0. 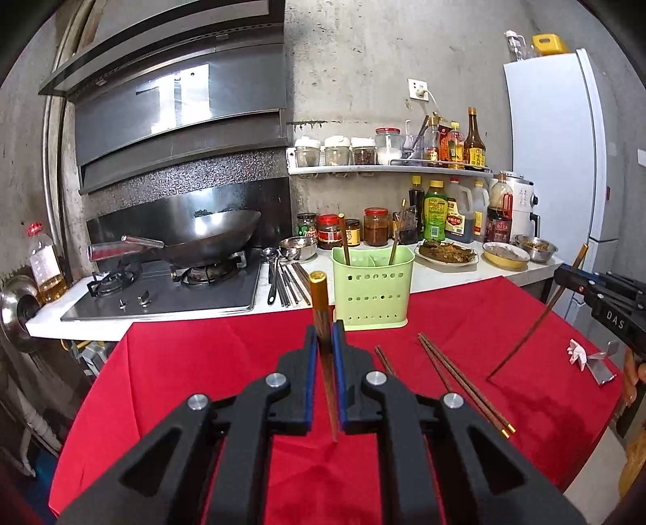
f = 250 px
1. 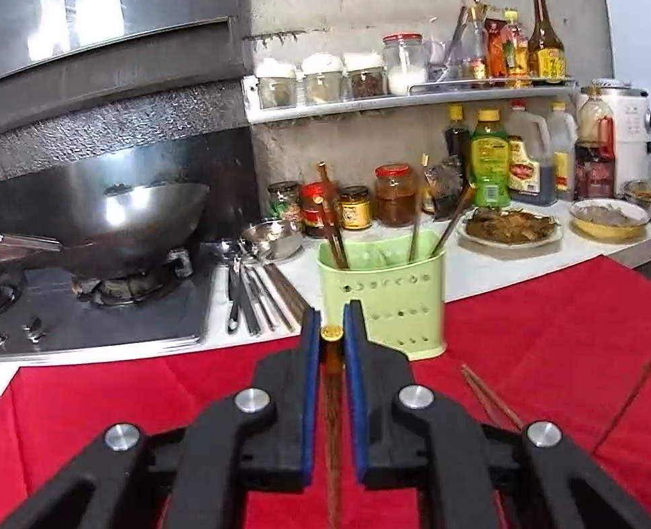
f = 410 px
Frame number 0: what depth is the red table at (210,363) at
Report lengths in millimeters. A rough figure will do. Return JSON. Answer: {"value_mm": 369}
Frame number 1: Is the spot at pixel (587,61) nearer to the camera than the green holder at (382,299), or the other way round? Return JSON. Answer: {"value": "green holder at (382,299)"}
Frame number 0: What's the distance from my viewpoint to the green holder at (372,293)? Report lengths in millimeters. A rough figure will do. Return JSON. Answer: {"value_mm": 416}
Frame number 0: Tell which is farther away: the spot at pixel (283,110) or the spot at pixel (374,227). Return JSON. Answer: {"value": "spot at pixel (374,227)"}
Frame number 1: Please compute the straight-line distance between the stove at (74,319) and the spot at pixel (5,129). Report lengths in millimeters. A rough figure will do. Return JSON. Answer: {"value_mm": 498}
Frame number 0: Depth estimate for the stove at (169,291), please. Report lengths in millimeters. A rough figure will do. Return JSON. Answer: {"value_mm": 602}
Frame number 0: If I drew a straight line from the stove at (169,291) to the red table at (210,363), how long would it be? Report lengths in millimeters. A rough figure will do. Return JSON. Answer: {"value_mm": 348}
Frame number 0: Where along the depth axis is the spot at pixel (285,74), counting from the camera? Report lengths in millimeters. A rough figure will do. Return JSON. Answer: {"value_mm": 612}
